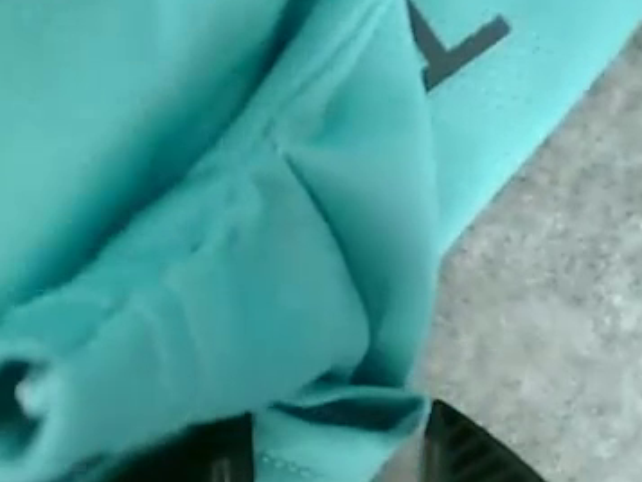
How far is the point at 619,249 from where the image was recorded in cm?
13.8

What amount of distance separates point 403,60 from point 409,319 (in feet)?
0.129

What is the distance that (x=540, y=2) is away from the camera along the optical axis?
0.110 metres

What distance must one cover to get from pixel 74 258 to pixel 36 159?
0.050 feet

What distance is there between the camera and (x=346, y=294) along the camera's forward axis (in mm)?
122

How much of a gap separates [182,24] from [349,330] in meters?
0.050

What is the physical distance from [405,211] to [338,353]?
0.025 meters

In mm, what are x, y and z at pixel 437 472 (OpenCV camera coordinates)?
(16, 32, 112)

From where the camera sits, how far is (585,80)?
11.5 centimetres

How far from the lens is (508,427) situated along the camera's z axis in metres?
0.154

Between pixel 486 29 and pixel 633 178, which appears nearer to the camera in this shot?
pixel 486 29

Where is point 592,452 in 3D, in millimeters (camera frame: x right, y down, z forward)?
(54, 42, 160)

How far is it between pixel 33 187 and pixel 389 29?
2.03 inches

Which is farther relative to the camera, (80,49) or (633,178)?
(633,178)

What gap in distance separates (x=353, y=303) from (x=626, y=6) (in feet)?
0.180

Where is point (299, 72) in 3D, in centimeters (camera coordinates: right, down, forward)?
(-0.3, -2.2, 10.8)

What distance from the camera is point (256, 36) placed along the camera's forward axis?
107 millimetres

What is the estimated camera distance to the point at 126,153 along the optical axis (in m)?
0.110

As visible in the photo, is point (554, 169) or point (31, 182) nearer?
point (31, 182)

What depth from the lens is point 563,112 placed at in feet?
0.385

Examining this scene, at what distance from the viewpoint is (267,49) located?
0.354 feet
